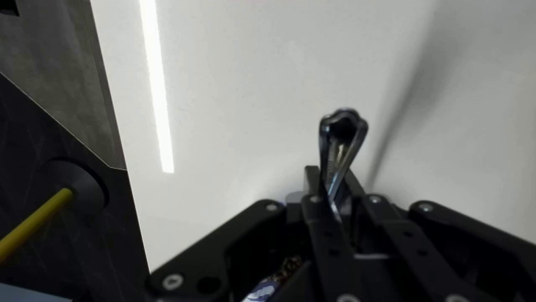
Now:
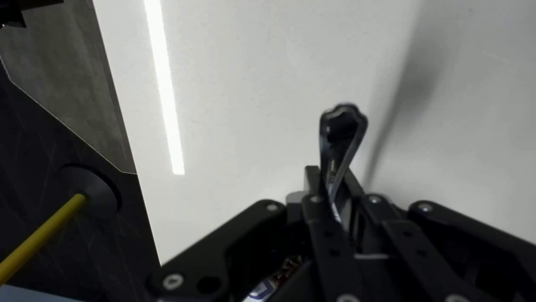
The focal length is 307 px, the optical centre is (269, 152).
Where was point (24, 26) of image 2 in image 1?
[17, 14]
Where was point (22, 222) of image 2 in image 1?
[5, 216]
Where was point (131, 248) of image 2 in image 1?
[117, 244]
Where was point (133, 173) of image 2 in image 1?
[122, 168]
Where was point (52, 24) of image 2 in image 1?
[44, 15]
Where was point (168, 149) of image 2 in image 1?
[156, 136]
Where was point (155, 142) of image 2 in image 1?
[143, 129]
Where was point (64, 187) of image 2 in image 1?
[51, 181]
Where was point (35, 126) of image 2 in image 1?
[23, 118]
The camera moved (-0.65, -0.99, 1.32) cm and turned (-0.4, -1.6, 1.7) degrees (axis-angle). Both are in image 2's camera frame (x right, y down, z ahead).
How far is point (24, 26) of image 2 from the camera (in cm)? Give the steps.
Same point in image 1: (17, 14)
Lens distortion: small
Corrected for the turn = (17, 14) rotated by (0.4, 1.6, -1.7) degrees = (26, 22)
Shift in y = 22 − 26 = -4 px, too small to triangulate
Depth ≈ 41.7 cm
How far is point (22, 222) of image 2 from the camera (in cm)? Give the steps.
Same point in image 1: (5, 216)
Lens distortion: small
Corrected for the turn = (5, 216) rotated by (0.4, 1.6, -1.7) degrees = (22, 220)
Shift in y = 220 − 222 = -2 px, too small to triangulate
Depth ≈ 188.7 cm
